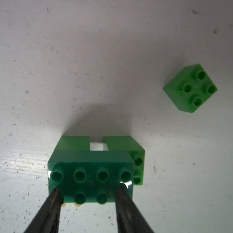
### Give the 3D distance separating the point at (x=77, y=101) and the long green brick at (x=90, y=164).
0.071 meters

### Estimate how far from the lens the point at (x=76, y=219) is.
0.166 meters

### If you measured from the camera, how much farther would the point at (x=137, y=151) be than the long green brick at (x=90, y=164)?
0.033 meters

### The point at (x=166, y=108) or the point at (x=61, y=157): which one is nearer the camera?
the point at (x=61, y=157)

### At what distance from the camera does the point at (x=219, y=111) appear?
0.182 meters

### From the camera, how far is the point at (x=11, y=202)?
0.143 meters

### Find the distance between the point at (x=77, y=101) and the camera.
0.142 meters

